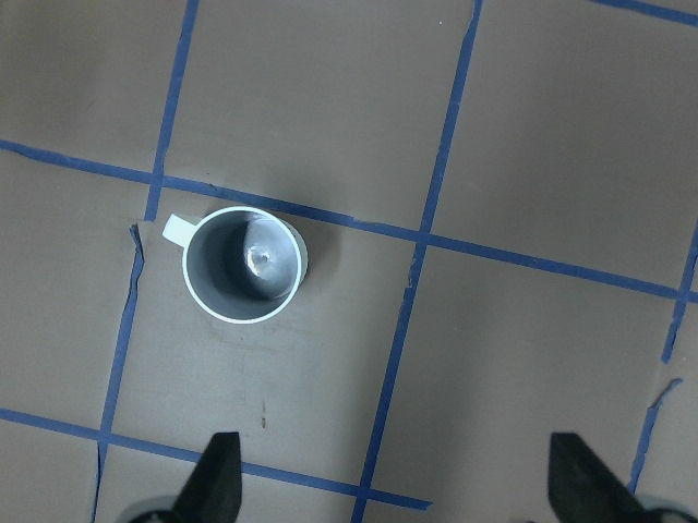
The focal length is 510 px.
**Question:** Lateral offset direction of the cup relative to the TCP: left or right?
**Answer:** left

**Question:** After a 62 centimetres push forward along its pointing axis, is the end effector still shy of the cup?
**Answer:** No.

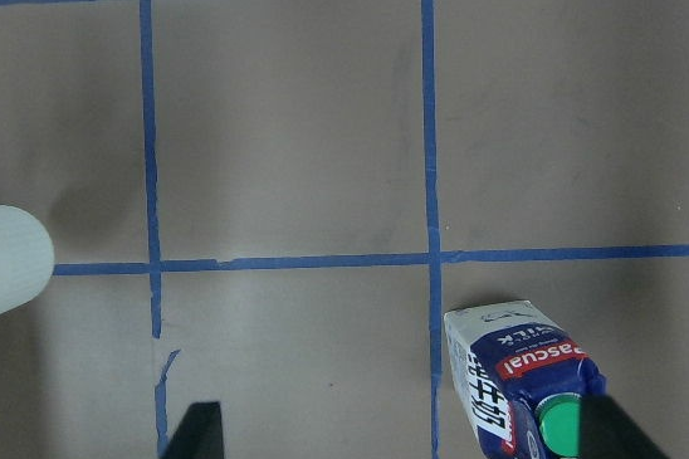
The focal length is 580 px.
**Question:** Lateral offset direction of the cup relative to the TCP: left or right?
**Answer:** left

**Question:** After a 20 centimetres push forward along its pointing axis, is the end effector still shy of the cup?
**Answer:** Yes.

